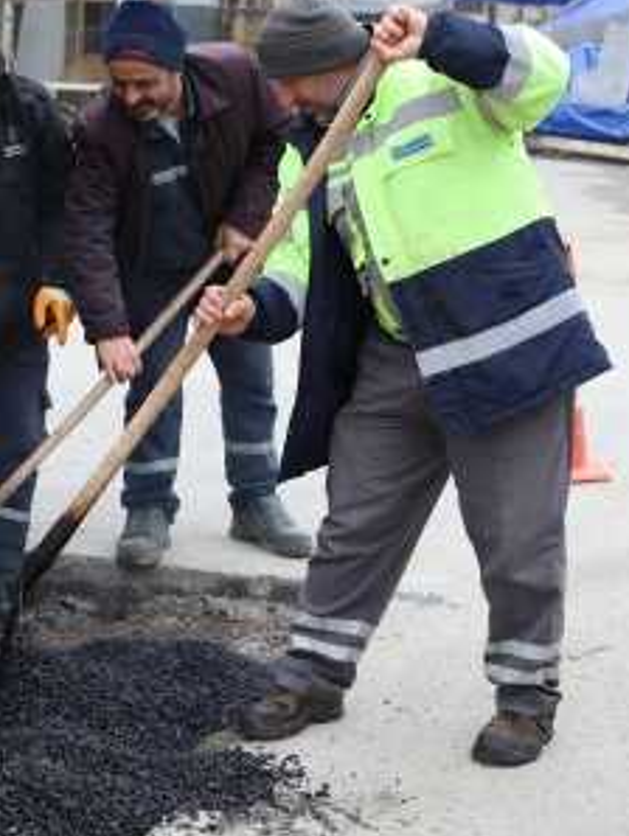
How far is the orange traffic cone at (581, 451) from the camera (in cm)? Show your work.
Opposite edges: (577, 404), (576, 485)
Physical span ≈ 26.1 cm
Span in pixels = √((577 - 576)² + (485 - 404)²) = 81 px
Focal length ≈ 2160 px
Distance from the camera = focal length × physical span / span in pixels = 2160 × 26.1 / 81 = 696.0 cm
